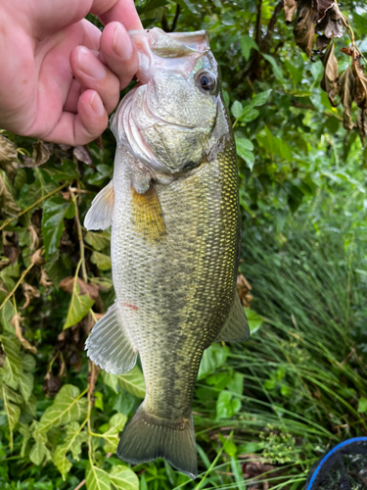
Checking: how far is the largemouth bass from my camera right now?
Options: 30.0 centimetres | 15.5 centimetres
30.0 centimetres
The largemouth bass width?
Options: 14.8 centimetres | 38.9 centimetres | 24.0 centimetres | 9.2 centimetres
9.2 centimetres
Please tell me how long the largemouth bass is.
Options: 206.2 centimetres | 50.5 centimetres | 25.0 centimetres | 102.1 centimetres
25.0 centimetres
